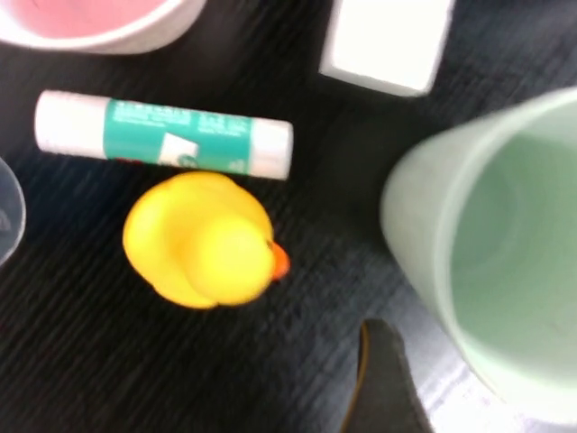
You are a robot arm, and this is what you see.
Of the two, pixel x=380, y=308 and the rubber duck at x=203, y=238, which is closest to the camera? Looks like the rubber duck at x=203, y=238.
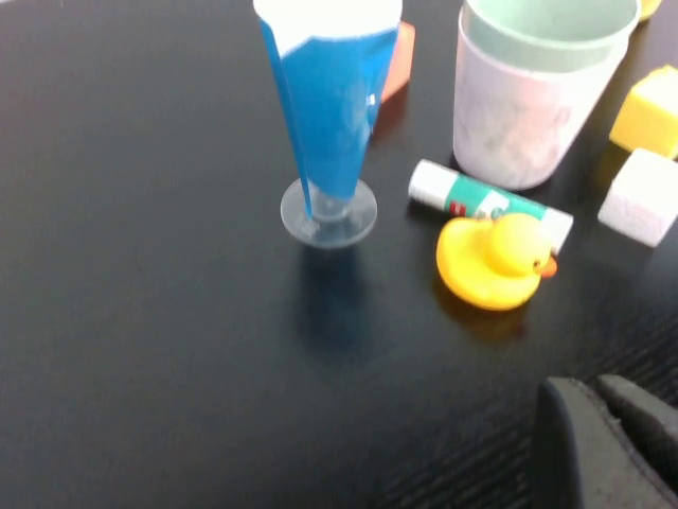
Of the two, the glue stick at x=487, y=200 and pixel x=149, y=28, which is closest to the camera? Looks like the glue stick at x=487, y=200.
